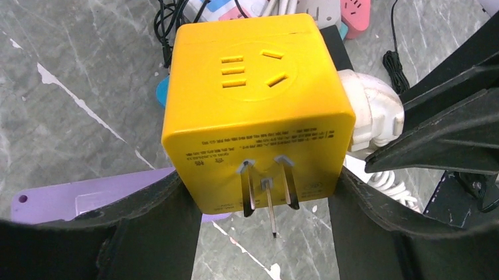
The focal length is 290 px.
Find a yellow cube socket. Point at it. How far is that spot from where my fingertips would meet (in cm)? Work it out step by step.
Where the fingertips would meet: at (269, 164), depth ≈ 14.9 cm
Yellow cube socket: at (257, 131), depth ≈ 8.6 cm
Forward = object depth - fingertip depth = 8.6 - 14.9 = -6.3 cm
Right of the fingertips ≈ -0.1 cm
Down from the fingertips ≈ -1.7 cm
Straight-line distance = √(forward² + right² + down²) = √((-6.3)² + (-0.1)² + (-1.7)²) = 6.5 cm
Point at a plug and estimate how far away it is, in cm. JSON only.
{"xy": [319, 5], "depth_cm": 34.0}
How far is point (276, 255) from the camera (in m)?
0.306
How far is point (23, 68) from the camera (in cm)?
25.1
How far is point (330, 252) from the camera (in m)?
0.330
